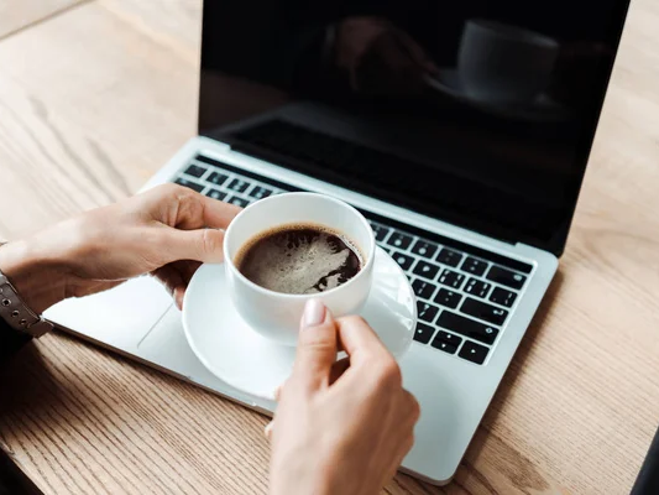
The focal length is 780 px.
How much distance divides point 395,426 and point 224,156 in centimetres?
44

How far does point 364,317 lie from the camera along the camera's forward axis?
2.19ft

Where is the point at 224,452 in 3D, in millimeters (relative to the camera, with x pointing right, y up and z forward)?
(-90, -175, 675)

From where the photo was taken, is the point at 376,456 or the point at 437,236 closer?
the point at 376,456

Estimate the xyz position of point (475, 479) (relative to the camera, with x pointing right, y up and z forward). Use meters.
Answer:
(0.12, -0.20, 0.66)

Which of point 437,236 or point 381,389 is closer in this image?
point 381,389

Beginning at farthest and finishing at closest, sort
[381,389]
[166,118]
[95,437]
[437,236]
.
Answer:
[166,118]
[437,236]
[95,437]
[381,389]

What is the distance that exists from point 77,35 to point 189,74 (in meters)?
0.18

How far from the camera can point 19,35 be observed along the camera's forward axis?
1.11 meters

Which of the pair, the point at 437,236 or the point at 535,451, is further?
the point at 437,236

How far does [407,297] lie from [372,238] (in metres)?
0.07

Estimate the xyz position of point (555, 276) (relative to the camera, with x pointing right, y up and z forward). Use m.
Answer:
(0.24, -0.03, 0.83)

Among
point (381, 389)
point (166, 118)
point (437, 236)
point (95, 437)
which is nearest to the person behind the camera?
point (381, 389)

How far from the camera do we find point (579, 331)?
775 mm

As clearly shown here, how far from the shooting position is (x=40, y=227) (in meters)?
0.86

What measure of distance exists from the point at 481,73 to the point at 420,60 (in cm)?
6

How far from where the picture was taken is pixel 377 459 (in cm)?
57

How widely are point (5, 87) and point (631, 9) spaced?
0.89 m

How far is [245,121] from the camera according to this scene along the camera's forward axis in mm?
905

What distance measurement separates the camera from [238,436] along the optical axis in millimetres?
686

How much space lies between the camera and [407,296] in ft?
2.24

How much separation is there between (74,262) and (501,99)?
0.43 m

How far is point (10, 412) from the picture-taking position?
69cm
